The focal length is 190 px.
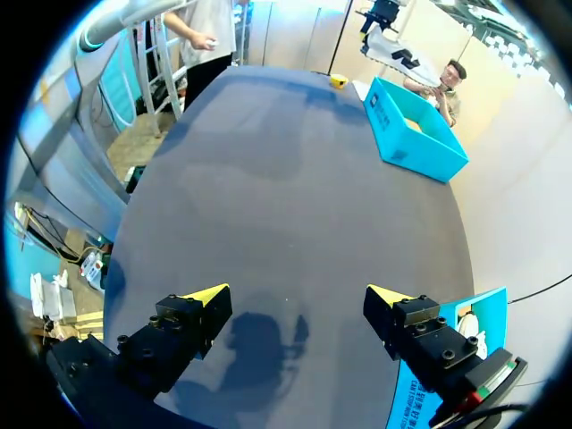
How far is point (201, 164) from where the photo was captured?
388mm

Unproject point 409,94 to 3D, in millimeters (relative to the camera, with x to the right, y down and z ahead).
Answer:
(468, -528, 558)

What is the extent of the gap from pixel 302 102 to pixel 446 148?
19.35 inches

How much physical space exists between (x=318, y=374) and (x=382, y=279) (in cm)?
22.3

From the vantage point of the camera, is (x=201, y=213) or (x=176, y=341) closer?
(x=176, y=341)

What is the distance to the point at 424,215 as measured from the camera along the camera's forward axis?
1.426ft

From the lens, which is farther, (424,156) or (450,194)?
(450,194)

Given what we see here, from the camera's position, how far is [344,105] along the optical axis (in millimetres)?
606

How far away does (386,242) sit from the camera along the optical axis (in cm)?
37.8

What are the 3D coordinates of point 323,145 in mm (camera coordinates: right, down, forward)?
(68, -199, 474)

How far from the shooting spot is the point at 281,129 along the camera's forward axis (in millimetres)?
478

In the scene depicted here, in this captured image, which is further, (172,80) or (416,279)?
(172,80)

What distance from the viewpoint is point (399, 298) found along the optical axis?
0.086 metres

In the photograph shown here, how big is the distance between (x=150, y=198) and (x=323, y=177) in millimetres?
409

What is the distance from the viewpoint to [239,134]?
0.446m

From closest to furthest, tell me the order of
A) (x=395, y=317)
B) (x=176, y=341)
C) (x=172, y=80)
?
1. (x=176, y=341)
2. (x=395, y=317)
3. (x=172, y=80)

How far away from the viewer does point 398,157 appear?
46.9 centimetres

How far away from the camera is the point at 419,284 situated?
1.139 ft

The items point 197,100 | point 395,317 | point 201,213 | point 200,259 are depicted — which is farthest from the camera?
point 197,100

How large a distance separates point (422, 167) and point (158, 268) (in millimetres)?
732

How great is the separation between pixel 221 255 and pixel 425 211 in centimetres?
52.1

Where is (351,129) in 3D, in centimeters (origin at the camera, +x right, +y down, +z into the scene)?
(16.9, -28.9, 53.5)

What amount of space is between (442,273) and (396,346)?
456 millimetres
